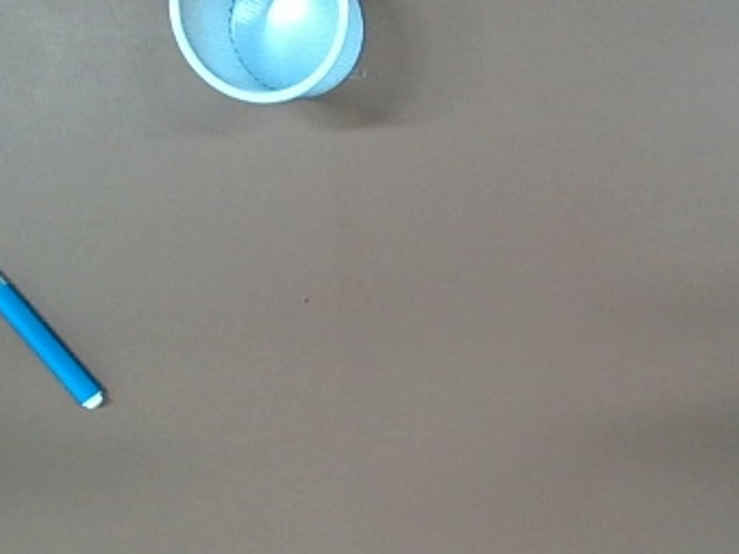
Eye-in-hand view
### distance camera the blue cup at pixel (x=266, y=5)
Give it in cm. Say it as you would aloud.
Fifty-two centimetres

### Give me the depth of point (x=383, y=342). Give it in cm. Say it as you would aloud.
Fifty-six centimetres

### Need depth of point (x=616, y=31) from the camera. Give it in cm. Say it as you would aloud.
Fifty-one centimetres

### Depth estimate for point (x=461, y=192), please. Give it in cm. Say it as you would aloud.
Fifty-three centimetres

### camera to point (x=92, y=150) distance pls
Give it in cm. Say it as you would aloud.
Fifty-six centimetres

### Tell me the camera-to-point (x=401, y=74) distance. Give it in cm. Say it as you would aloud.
Fifty-three centimetres

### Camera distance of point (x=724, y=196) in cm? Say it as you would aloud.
Fifty-one centimetres

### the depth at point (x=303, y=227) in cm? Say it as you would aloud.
Fifty-five centimetres

